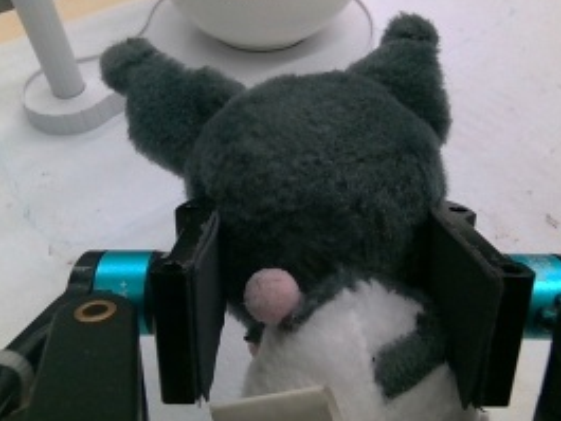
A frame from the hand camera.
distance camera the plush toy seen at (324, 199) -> 79 mm
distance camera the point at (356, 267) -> 81 mm
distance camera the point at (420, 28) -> 110 mm
